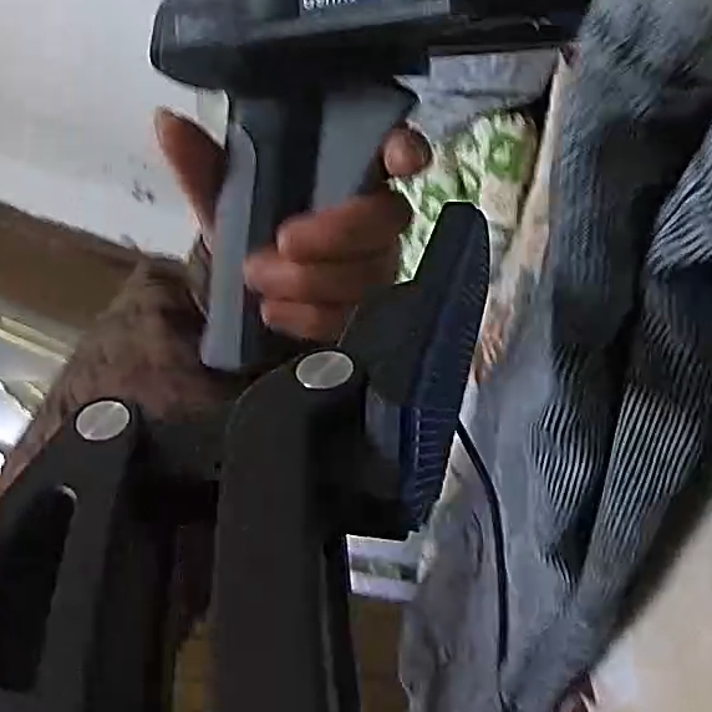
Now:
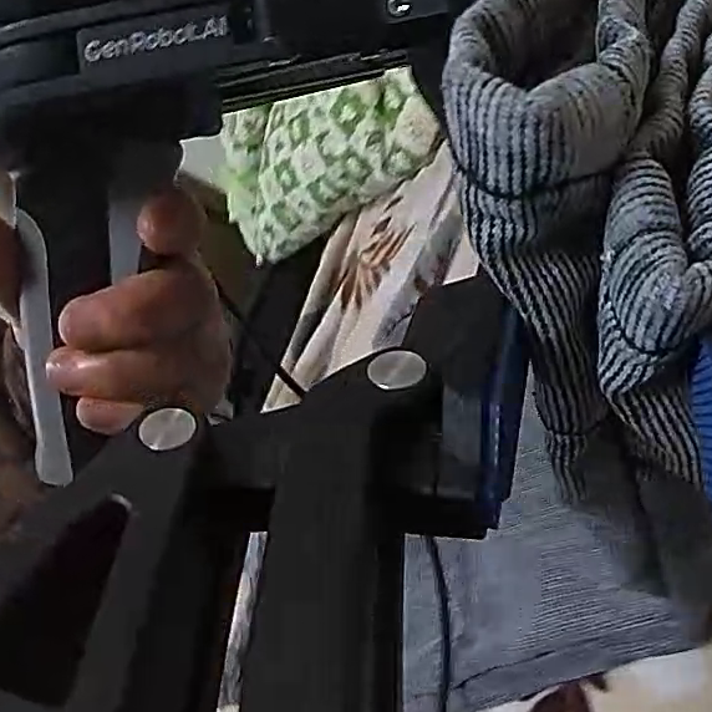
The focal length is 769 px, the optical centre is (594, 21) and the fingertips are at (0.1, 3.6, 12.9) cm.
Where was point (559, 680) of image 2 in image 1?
[551, 691]
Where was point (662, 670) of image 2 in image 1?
[616, 675]
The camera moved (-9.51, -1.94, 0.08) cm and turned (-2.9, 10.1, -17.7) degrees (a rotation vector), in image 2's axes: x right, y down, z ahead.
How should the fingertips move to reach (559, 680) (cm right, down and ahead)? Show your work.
Match in image 1: (551, 691)
Lens distortion: too large to triangulate
Depth by eye: about 17.2 cm
Right of the camera: about -1.1 cm
Down from the camera: about 20.4 cm
Offset = (right, down, depth) - fingertips = (-1.1, 20.4, 17.2) - (0.1, 3.6, 12.9) = (-1.2, 16.8, 4.3) cm
Would the fingertips close on that exact spot? no
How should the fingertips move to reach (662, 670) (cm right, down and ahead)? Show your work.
Match in image 1: (616, 675)
Lens distortion: too large to triangulate
Depth by eye: about 15.9 cm
Right of the camera: about 1.9 cm
Down from the camera: about 18.4 cm
Offset = (right, down, depth) - fingertips = (1.9, 18.4, 15.9) - (0.1, 3.6, 12.9) = (1.8, 14.8, 3.0) cm
Would the fingertips close on that exact spot? no
